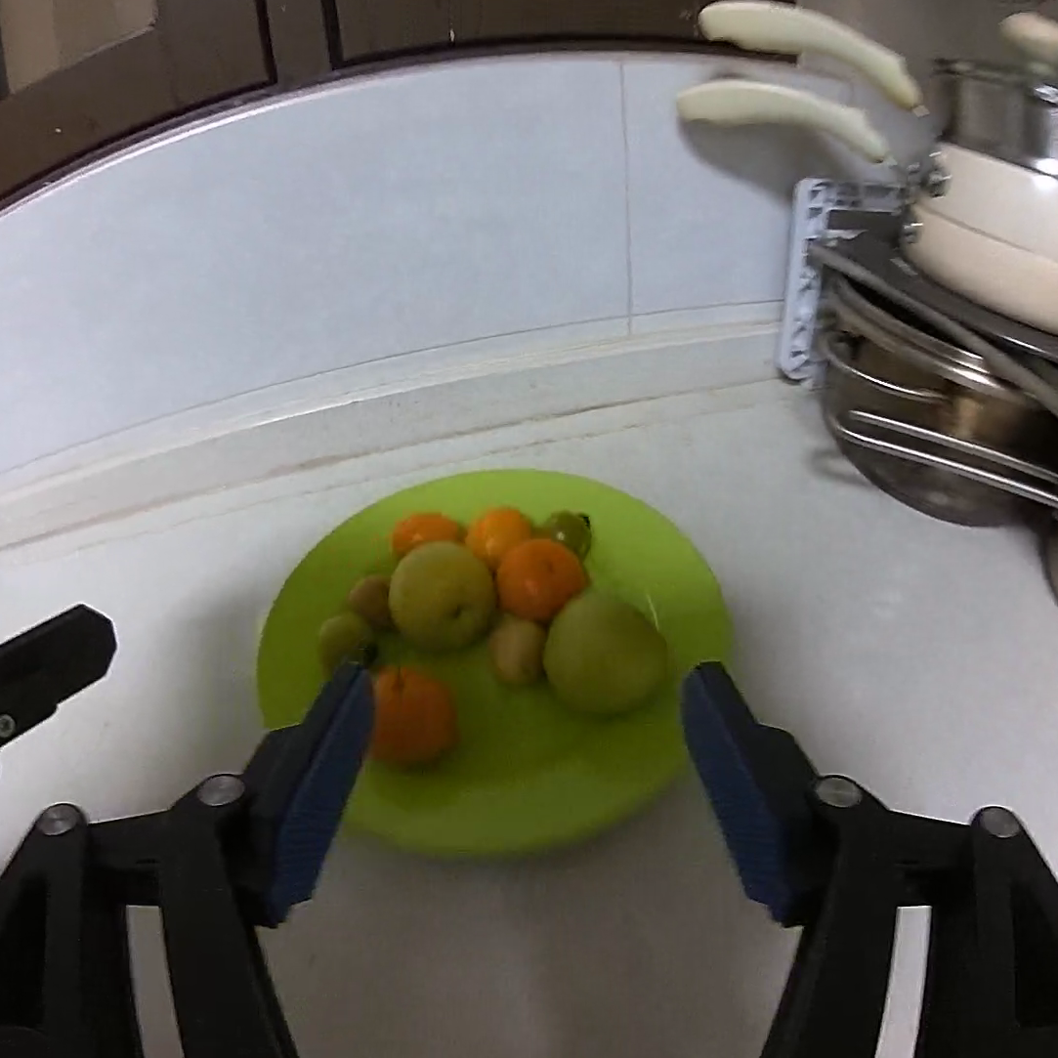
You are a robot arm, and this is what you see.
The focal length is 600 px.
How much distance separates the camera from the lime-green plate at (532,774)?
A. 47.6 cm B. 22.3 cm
B
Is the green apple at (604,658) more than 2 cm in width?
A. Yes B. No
A
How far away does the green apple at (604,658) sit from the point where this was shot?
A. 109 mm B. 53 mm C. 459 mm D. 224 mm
D
